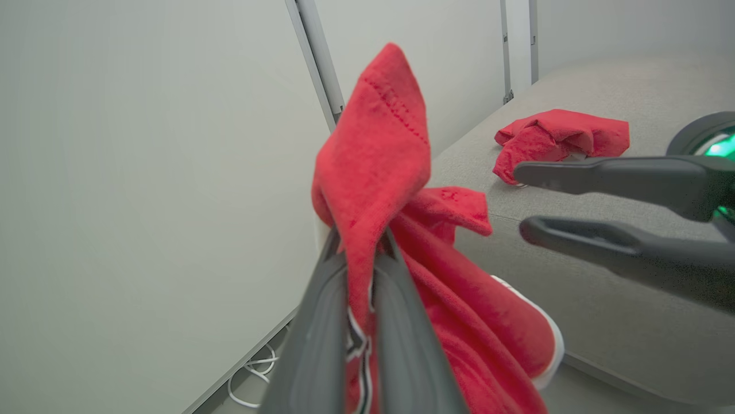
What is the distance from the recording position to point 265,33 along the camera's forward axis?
0.588m

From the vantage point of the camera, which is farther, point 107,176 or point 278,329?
point 278,329

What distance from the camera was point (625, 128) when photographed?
394 mm

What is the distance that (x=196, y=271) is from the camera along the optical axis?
0.566m

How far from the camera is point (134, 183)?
1.555 feet

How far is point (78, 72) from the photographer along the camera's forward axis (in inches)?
15.85

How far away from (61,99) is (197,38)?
234 millimetres

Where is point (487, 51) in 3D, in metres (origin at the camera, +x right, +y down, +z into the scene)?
(0.542, -0.658, 1.249)

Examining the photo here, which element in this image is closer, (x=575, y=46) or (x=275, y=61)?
(x=275, y=61)

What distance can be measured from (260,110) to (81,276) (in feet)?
1.424

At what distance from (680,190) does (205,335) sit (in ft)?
2.450

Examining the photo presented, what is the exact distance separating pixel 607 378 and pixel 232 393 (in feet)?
2.540

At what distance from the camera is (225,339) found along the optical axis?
2.063 ft

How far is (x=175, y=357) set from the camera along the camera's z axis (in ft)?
1.836

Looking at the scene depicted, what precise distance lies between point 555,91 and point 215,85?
0.849 m

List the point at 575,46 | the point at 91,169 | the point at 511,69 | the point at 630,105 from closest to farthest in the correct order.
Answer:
the point at 91,169, the point at 630,105, the point at 575,46, the point at 511,69

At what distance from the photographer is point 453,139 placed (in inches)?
46.31

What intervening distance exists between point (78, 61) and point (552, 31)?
5.060ft

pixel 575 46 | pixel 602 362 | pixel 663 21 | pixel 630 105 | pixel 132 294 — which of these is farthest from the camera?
pixel 575 46

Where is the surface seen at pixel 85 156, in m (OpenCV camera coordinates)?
(-0.445, -0.066, 0.425)

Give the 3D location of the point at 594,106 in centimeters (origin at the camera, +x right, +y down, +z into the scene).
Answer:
(49.7, -19.9, 59.9)

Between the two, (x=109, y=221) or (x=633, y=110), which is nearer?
(x=109, y=221)

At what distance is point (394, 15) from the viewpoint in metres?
0.827
